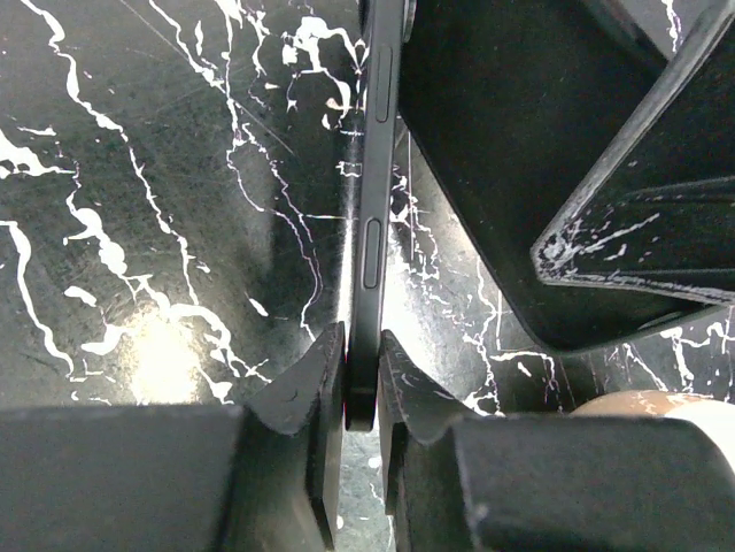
Judging by eye, the phone at column 373, row 173 is 115 millimeters from the camera.
Looking through the camera, the surface at column 357, row 496 is about 218 millimeters away.
The surface at column 554, row 162 sits 119 millimeters from the camera.
Looking through the camera, the surface at column 546, row 175 is about 122 millimeters away.
In camera coordinates, the surface at column 531, row 156 has a depth of 124 millimeters.
